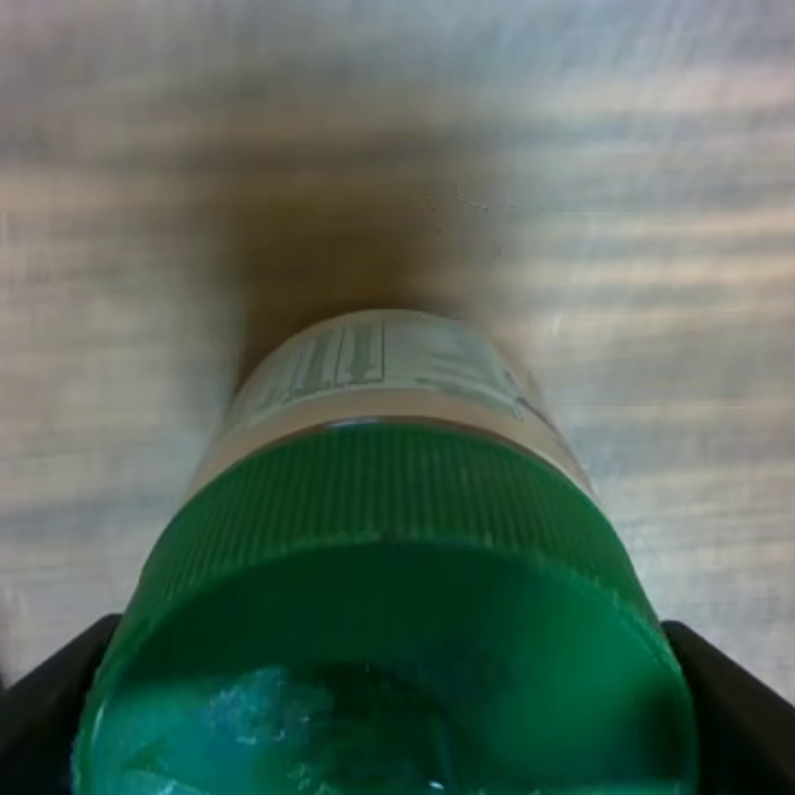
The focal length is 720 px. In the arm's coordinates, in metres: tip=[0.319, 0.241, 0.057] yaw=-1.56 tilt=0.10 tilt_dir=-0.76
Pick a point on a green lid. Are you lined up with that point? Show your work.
Green lid: pixel (389, 639)
Spot straight below the gripper: (413, 657)
Offset right in the image ≈ -0.003 m
Offset up in the image ≈ 0.018 m
Image right, in the arm's axes = (cos(yaw), sin(yaw)) = (cos(-1.56), sin(-1.56)) = (0.011, -1.000)
Image up, in the arm's axes = (-sin(yaw), cos(yaw)) = (1.000, 0.011)
Move = offset right × image right + offset up × image up = -0.003 × (0.011, -1.000) + 0.018 × (1.000, 0.011) = (0.018, 0.003) m
Target = tip + move = (0.319, 0.241) + (0.018, 0.003) = (0.337, 0.244) m
Distance to move = √(0.018² + 0.003²) = 0.018 m
Lined up (within 0.02 m)? 0.018 < 0.02, so yes
